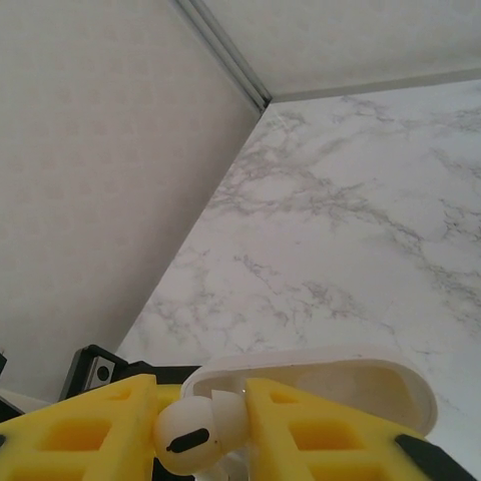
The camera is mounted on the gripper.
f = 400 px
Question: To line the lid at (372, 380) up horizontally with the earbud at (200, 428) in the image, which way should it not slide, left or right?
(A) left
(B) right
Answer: B

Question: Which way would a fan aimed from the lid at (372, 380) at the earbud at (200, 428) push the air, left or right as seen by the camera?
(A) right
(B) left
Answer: B

